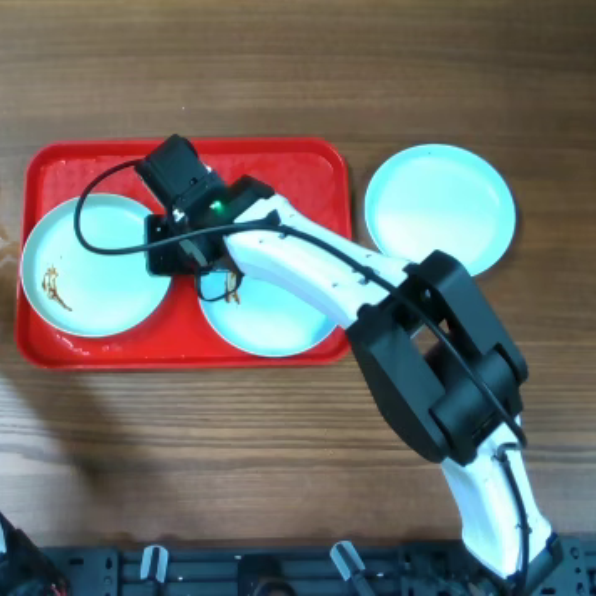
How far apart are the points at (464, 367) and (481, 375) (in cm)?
1.2
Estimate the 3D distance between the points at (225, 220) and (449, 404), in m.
0.247
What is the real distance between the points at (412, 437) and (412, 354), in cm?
7.8
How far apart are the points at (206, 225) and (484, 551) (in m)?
0.374
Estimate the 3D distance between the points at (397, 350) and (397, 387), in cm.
2.4
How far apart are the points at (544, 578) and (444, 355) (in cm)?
29.6
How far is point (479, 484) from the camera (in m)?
0.578
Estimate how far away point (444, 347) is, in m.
0.547
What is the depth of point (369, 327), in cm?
50.4
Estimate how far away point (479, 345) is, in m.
0.522
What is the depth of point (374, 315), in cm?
51.0
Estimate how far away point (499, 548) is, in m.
0.643
